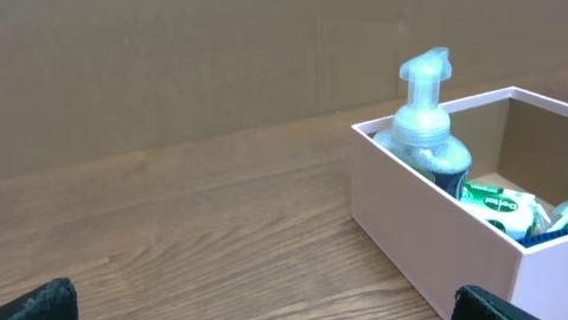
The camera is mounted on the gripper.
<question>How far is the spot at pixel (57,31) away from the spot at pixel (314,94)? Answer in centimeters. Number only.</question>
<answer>38.3</answer>
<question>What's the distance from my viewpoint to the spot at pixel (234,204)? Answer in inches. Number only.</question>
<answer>17.4</answer>
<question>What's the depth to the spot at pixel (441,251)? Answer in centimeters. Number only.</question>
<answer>26.7</answer>
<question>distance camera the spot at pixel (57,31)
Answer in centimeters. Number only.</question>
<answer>49.2</answer>
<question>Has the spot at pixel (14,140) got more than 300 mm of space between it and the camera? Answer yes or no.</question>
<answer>Yes</answer>
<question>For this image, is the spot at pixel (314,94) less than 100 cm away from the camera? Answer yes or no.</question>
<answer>Yes</answer>
